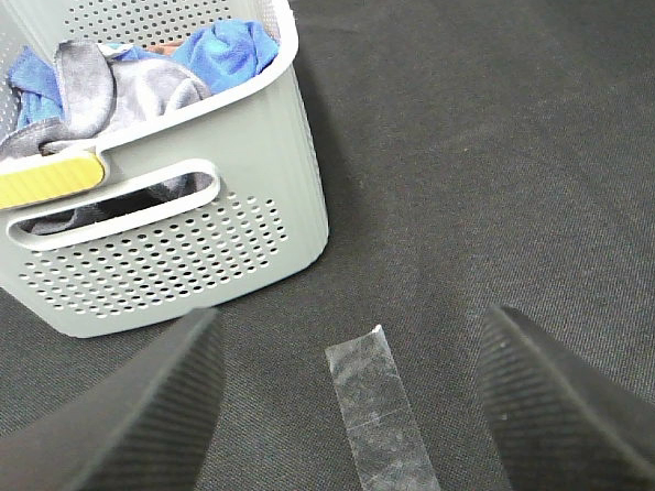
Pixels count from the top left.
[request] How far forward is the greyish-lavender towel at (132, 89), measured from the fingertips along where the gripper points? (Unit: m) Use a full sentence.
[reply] Along where the gripper points, the separation between its tips and the greyish-lavender towel at (132, 89) is 0.397 meters.
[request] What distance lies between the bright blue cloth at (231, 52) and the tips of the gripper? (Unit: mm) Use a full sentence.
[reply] From the fingertips, the distance to the bright blue cloth at (231, 52) comes to 439 millimeters.
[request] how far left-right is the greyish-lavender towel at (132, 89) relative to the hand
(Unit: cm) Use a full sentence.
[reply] The horizontal offset in the image from the tool tip to the greyish-lavender towel at (132, 89) is 19.0 centimeters left.
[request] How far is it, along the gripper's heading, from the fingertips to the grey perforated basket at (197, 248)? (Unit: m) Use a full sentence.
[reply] Moving straight along its axis, the tool tip reaches the level of the grey perforated basket at (197, 248) after 0.235 meters.
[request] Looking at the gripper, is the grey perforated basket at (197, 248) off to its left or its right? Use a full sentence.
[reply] To bring the tool in line with the grey perforated basket at (197, 248), nudge it left.
